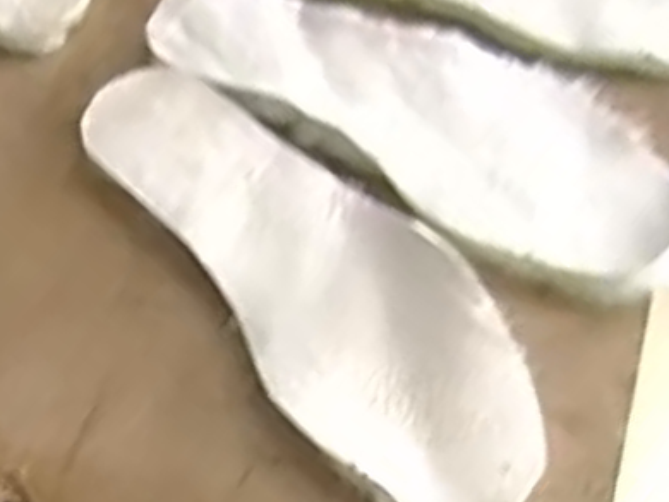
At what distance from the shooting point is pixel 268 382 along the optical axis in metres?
0.502

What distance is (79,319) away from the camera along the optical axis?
53.6 cm

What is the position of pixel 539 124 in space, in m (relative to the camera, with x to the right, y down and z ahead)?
(0.091, -0.056, 0.564)

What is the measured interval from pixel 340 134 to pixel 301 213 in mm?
49

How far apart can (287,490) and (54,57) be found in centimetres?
26.9

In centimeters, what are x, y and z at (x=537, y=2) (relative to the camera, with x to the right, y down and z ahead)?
(9.8, -12.1, 61.7)

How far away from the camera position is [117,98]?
59.1cm

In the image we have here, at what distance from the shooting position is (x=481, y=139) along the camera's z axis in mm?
558

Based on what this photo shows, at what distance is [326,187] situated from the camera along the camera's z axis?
1.809 feet

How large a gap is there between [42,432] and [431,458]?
6.35 inches

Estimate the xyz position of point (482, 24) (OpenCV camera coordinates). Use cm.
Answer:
(7.1, -10.9, 61.0)

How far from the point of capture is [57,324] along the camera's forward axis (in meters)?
0.536

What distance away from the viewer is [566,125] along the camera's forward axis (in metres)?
0.561

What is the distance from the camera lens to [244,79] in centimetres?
58.1

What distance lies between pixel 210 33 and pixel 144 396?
0.189 m

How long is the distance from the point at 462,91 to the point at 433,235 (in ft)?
0.275

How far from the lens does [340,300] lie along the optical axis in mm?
518

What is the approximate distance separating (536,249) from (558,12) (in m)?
0.147
